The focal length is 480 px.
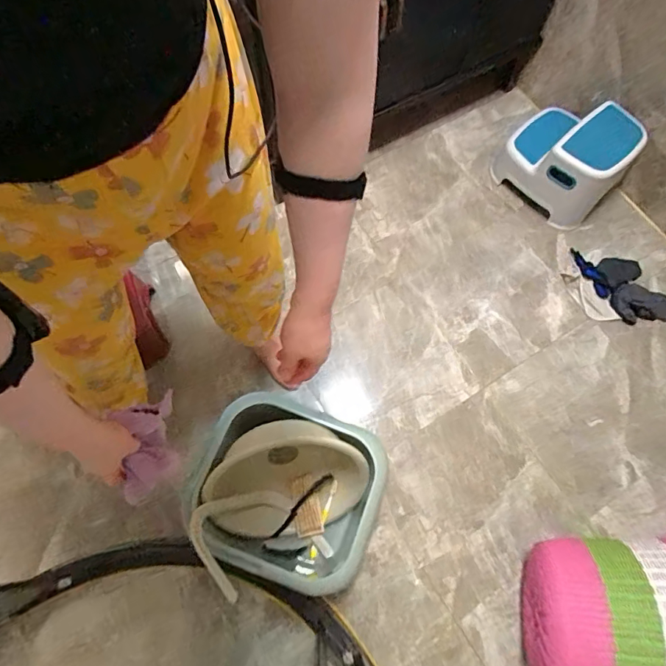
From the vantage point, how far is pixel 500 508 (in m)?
1.17

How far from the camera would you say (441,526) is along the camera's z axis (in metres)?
1.16

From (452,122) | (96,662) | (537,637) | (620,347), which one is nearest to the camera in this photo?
(537,637)

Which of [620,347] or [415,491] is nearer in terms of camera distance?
[415,491]

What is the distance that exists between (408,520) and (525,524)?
284 millimetres

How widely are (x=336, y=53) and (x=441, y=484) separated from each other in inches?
41.78

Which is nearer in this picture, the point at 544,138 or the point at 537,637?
the point at 537,637

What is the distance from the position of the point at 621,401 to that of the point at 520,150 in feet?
2.65

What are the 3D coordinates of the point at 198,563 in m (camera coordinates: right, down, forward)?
(-0.318, 0.547, 1.134)

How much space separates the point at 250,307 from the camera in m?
1.05

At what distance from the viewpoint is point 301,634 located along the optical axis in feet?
3.52

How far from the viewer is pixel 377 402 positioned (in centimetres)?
128.6

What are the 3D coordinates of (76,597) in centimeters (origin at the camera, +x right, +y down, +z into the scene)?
(-58.2, 60.0, 108.9)

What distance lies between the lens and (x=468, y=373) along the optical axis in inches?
51.47

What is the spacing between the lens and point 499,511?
1168 mm

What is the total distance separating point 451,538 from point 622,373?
667 millimetres

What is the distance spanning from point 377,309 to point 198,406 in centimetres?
56.2

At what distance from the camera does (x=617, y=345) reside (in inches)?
52.87

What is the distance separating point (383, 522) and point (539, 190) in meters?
1.07

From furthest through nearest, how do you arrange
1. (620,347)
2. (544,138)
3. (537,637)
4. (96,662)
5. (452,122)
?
(452,122), (544,138), (620,347), (96,662), (537,637)

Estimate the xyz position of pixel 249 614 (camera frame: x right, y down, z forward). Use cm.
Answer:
(-18.9, 64.3, 109.0)

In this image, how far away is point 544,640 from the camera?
882mm
